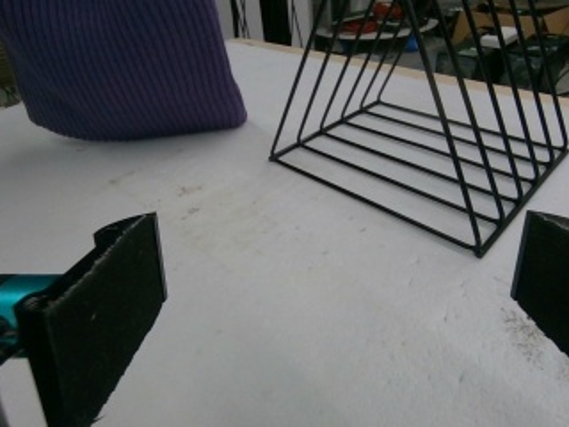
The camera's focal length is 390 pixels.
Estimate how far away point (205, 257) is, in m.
0.252
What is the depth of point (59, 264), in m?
0.259
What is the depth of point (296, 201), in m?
0.291
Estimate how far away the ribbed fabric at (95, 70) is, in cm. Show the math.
True span ≈ 20.2 cm
Edge pixels: (13, 70), (230, 70)
Apparent span = 230 - 13 = 217 px
Distance from the camera = focal length × true span / apparent span = 390 × 20.2 / 217 = 36.3 cm
